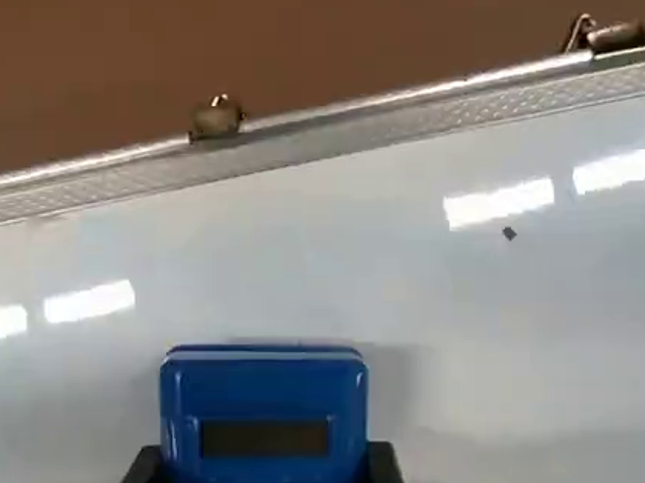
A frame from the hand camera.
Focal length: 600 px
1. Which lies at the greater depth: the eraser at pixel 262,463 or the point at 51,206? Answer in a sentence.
Of the eraser at pixel 262,463 and the point at 51,206, the more distant from the viewpoint is the point at 51,206.
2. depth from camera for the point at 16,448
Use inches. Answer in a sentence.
In camera coordinates, the point at 16,448 has a depth of 7.1 inches.
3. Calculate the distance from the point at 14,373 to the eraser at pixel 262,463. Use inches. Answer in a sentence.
The estimated distance from the eraser at pixel 262,463 to the point at 14,373 is 3.7 inches.
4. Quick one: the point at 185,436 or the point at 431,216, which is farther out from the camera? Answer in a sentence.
Of the point at 431,216 and the point at 185,436, the more remote from the camera is the point at 431,216.
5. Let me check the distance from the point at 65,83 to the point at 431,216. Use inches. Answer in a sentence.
The distance of the point at 65,83 from the point at 431,216 is about 5.1 inches.
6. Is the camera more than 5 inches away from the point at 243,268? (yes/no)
yes
